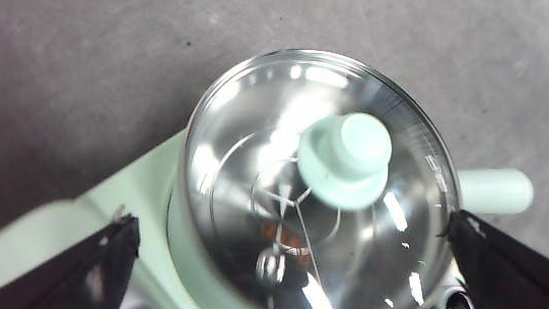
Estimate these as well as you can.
### How wide is the green knob from the gripper's point of view in m?
0.044 meters

### Tell me the distance from the viewpoint to the green knob. (in m)
0.211 meters

